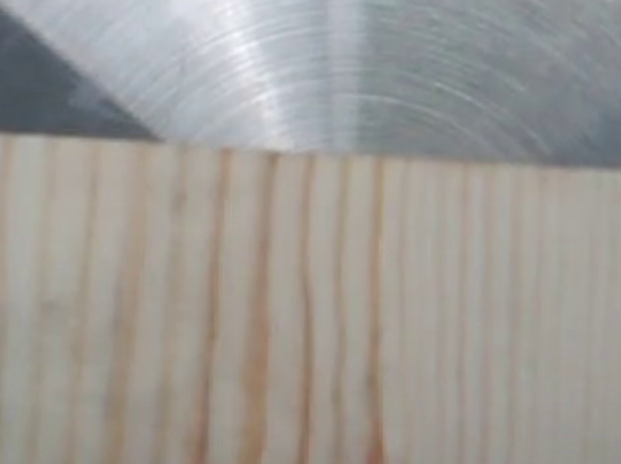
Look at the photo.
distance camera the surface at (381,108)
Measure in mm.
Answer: 174
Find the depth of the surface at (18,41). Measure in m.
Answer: 0.175
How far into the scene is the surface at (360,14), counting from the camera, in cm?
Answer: 17.4
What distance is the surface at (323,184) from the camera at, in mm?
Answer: 89
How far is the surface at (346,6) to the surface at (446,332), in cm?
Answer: 9.8
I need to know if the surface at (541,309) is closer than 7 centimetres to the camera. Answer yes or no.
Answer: no
